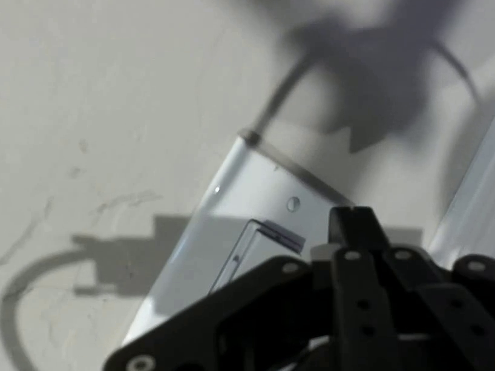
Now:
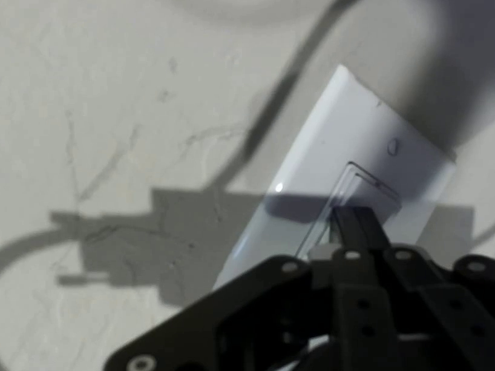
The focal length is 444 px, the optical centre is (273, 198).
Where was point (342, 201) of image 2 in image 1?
[245, 255]
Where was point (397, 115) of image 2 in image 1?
[295, 177]
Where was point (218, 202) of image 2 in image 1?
[129, 260]
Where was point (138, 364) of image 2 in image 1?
on the gripper
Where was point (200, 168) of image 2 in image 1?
[111, 232]
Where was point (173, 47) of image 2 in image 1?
[82, 131]
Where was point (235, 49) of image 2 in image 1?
[140, 129]
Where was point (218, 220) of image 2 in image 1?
[129, 276]
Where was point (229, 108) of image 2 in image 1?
[136, 179]
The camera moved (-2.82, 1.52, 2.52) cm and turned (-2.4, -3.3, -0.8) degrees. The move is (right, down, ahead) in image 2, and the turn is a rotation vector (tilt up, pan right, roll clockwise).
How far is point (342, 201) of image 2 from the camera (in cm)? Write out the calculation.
Match in image 1: (245, 255)
Lens distortion: small
Without the rotation = (245, 255) rotated by (2.4, 3.3, 0.8) degrees = (270, 236)
Parallax in x = 270 - 342 = -72 px
Pixels from centre = 270 - 273 = -3 px
Depth = (focal length × move right - pixels from centre × move ahead) / parallax = (444 × (-2.82) - (-3) × 2.52) / (-72) = (-1252.08 - (-7.56)) / (-72) = -1244.52 / (-72) = 17.3 cm
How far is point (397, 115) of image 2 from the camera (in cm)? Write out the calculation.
Match in image 1: (295, 177)
Lens distortion: small
Without the rotation = (295, 177) rotated by (2.4, 3.3, 0.8) degrees = (321, 159)
Parallax in x = 321 - 397 = -76 px
Pixels from centre = 321 - 273 = 48 px
Depth = (focal length × move right - pixels from centre × move ahead) / parallax = (444 × (-2.82) - 48 × 2.52) / (-76) = (-1252.08 - 120.96) / (-76) = -1373.04 / (-76) = 18.1 cm
